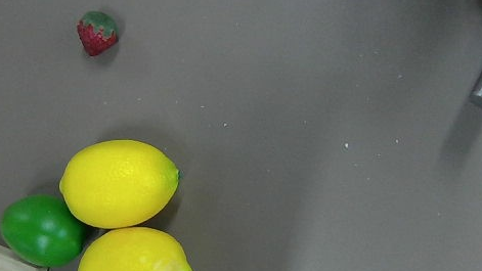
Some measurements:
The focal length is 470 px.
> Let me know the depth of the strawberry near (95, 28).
Approximately 379 mm
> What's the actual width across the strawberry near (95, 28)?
Approximately 31 mm
